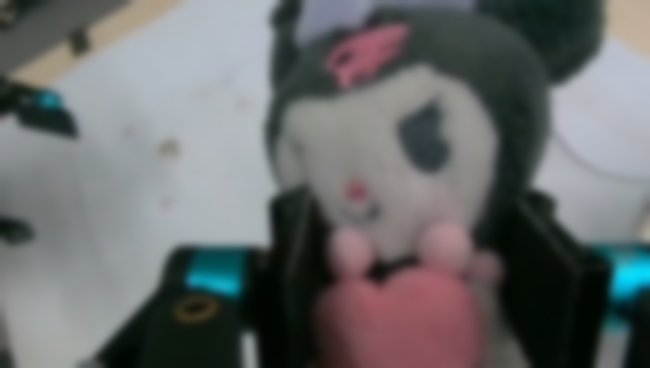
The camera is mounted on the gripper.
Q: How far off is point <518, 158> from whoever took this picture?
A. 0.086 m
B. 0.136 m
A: A
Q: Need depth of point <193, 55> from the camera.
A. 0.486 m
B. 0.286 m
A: A
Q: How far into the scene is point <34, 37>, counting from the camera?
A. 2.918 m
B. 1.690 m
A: B
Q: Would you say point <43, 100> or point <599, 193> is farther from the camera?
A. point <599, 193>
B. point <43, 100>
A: B
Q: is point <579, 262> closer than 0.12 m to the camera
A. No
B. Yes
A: B
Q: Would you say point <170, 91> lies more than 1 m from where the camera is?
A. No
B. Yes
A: A
